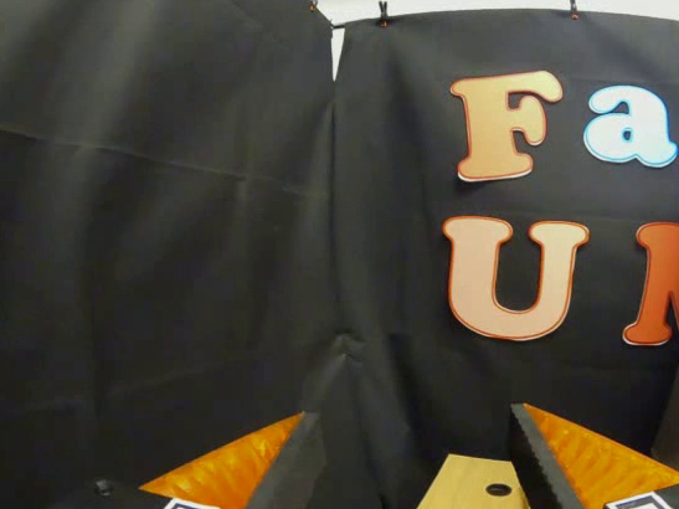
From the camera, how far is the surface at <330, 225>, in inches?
42.4 in

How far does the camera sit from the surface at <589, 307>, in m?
0.775 m

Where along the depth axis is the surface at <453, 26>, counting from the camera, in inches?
39.0 in

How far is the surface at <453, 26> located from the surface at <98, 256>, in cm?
115.6 cm

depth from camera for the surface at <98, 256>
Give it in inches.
18.4 in

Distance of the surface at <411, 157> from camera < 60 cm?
no

